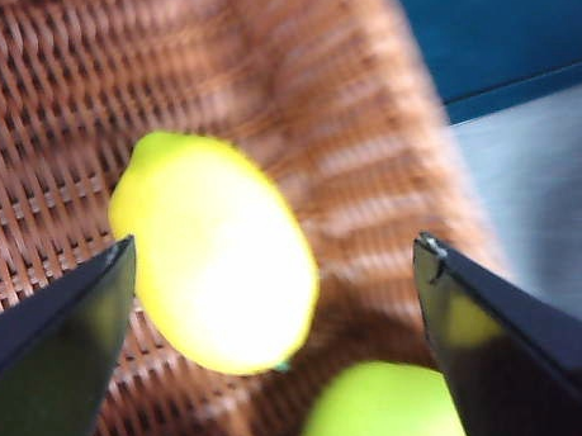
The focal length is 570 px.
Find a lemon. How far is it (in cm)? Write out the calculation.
Pixel: (226, 279)
Edge pixels: (154, 134), (271, 366)
Apparent size = sqrt((271 - 154)^2 + (366 - 134)^2) = 260 px
Actual size ≈ 8.2 cm
Distance from the camera = focal length * actual size / apparent size = 570 * 8.2 / 260 = 18.0 cm
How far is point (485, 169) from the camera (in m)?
0.271
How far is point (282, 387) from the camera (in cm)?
22.2
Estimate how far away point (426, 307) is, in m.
0.122
